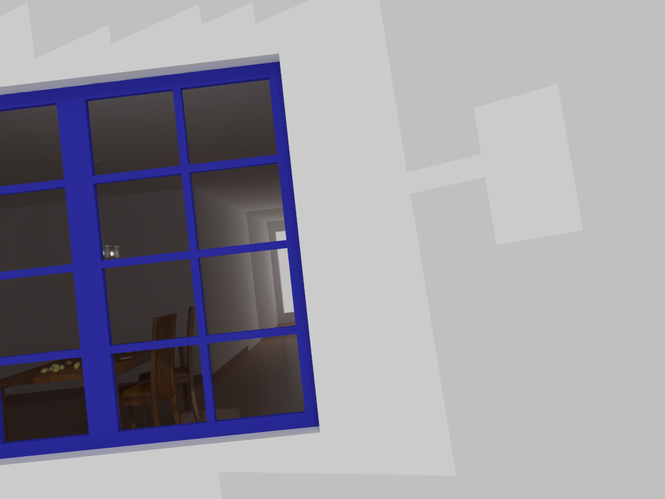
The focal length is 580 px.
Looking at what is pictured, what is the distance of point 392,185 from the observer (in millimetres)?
2153

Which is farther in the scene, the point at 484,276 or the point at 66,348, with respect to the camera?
the point at 66,348

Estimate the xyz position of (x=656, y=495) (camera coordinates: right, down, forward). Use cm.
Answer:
(118, 90, 210)

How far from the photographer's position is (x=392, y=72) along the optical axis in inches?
85.1

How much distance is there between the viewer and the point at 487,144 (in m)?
2.15

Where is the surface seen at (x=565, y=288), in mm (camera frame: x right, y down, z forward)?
(862, 145, 2126)

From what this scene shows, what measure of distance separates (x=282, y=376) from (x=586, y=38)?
576 centimetres

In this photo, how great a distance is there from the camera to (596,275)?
213 cm

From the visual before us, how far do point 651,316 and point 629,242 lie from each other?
28cm

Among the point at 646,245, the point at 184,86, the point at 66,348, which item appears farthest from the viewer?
the point at 66,348

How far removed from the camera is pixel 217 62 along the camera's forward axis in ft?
7.21

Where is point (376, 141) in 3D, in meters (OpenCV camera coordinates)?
(0.17, -0.41, 2.16)

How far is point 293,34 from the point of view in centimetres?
218

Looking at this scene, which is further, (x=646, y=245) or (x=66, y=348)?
(x=66, y=348)

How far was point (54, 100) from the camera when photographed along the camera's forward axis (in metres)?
2.28

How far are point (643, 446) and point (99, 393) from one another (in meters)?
2.06

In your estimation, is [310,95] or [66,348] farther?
[66,348]

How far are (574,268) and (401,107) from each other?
87cm

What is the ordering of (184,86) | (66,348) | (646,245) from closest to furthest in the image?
(646,245) < (184,86) < (66,348)

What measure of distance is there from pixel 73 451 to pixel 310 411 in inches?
37.1

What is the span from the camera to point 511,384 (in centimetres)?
213

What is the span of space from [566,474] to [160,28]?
225 cm

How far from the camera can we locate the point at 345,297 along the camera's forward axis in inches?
84.7
